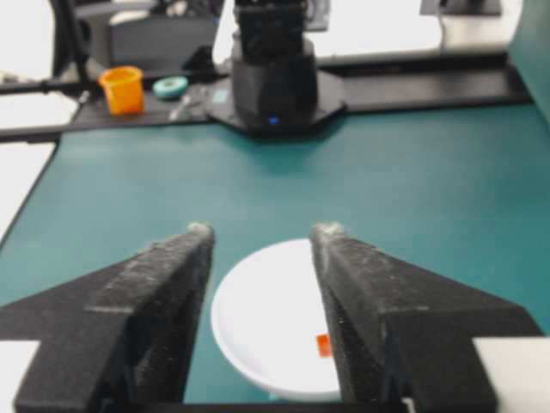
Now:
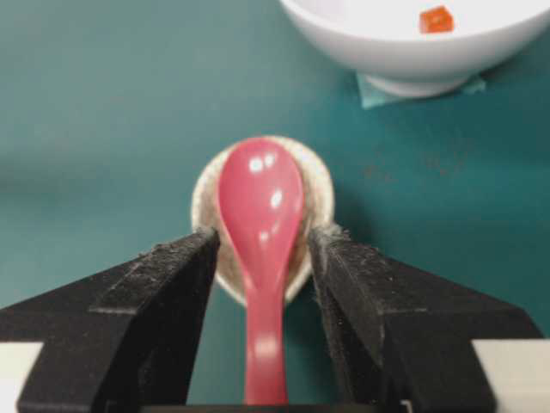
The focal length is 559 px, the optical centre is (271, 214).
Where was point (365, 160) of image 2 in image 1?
out of view
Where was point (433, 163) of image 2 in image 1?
out of view
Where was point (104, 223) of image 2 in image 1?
out of view
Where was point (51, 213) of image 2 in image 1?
out of view
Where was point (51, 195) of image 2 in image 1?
out of view
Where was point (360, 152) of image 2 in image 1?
out of view
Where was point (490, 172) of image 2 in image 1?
out of view
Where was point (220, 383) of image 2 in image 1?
out of view
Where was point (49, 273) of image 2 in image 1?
out of view
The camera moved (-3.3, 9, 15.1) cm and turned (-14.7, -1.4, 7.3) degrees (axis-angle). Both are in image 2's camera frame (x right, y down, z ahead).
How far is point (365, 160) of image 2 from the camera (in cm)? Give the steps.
Match in image 1: out of view, so can't triangulate
Depth: about 28.2 cm
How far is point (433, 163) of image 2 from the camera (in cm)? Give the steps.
Match in image 1: out of view, so can't triangulate
Depth: about 27.4 cm
